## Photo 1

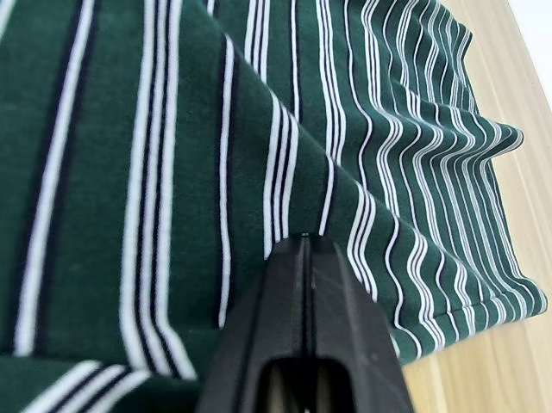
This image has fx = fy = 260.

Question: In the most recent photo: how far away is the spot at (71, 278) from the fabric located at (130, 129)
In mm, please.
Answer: 46 mm

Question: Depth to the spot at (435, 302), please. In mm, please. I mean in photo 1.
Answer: 141 mm

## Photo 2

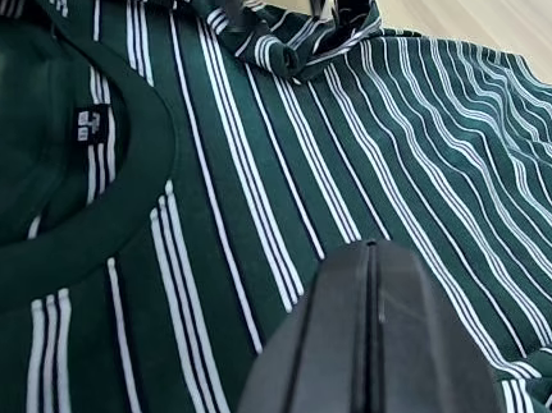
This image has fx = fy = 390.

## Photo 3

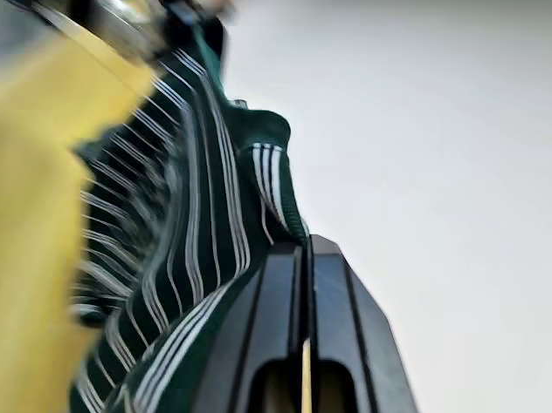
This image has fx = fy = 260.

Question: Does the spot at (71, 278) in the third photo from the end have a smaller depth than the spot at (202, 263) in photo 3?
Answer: yes

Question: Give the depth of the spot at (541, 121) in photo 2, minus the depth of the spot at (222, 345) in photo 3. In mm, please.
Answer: 264 mm

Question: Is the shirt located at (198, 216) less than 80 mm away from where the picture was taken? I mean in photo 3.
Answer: no

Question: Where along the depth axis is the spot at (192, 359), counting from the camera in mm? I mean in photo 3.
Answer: 102 mm

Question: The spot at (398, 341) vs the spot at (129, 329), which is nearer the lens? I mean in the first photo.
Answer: the spot at (129, 329)

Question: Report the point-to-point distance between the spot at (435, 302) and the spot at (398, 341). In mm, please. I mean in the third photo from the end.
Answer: 40 mm

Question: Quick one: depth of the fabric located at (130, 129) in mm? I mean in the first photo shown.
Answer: 80 mm

